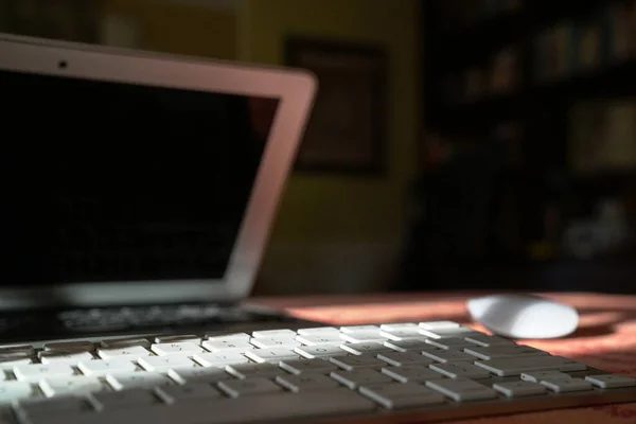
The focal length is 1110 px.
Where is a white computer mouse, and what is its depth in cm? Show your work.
Position in the image: (524, 316)
Endpoints: (469, 310), (578, 322)
Size in pixels = sqrt((578 - 469)^2 + (322 - 310)^2) = 110 px
Real size ≈ 5.9 cm
Distance from the camera = focal length * real size / size in pixels = 1110 * 5.9 / 110 = 59.5 cm
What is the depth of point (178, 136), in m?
0.649
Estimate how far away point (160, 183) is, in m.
0.651
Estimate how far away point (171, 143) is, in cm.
64.8
